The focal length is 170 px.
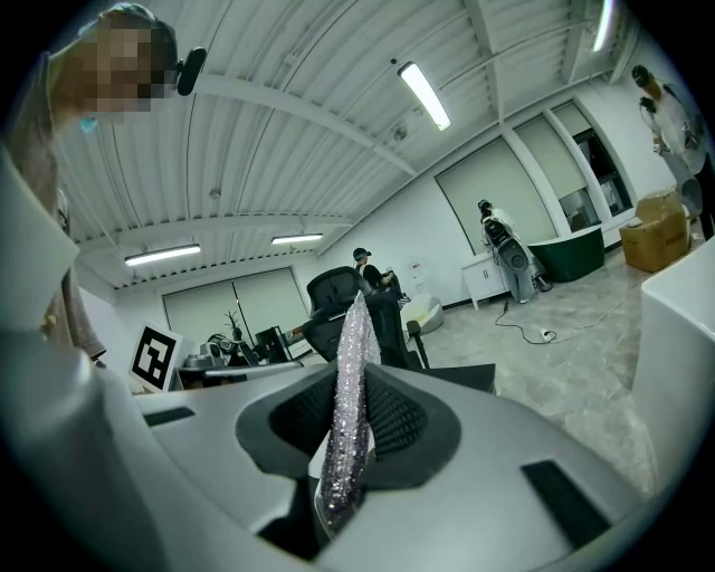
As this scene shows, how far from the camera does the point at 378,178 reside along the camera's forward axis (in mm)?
2992

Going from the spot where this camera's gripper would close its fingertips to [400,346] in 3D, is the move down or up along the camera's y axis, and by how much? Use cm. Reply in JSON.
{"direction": "down", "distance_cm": 26.7}

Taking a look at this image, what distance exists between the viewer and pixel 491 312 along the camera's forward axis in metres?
2.10

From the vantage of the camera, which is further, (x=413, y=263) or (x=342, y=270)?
(x=413, y=263)

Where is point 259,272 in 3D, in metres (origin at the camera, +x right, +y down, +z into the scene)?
(-2.622, -0.297, 4.264)

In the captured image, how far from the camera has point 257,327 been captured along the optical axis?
12.980 feet

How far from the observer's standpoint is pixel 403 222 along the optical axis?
355.3cm

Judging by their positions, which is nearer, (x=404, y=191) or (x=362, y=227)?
(x=404, y=191)

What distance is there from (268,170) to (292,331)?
13.047 ft

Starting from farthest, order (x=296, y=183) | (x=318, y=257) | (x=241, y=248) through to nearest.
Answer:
(x=318, y=257), (x=241, y=248), (x=296, y=183)

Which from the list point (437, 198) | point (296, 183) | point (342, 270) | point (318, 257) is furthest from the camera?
point (318, 257)

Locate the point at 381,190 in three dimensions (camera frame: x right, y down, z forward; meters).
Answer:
(0.584, -2.077, 3.493)

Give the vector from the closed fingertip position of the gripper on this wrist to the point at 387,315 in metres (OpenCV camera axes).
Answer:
(0.152, 0.097, 0.651)

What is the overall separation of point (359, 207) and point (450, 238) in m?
2.22

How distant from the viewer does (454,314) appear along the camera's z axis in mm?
2728

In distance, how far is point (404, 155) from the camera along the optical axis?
8.300 feet

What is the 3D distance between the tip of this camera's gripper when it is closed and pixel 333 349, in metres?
0.78

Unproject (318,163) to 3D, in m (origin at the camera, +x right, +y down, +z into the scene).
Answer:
(-0.525, -1.717, 2.108)

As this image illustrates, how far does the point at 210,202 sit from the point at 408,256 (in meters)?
3.72

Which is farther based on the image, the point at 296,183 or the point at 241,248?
the point at 241,248

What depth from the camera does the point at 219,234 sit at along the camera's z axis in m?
2.52

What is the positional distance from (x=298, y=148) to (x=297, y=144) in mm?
54

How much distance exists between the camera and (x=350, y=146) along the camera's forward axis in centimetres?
199.6

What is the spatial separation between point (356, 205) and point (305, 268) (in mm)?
2473

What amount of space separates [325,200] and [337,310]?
2987 mm

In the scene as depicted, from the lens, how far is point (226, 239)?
278.3 cm

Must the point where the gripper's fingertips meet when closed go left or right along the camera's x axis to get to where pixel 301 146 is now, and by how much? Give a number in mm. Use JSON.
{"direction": "left", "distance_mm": 663}
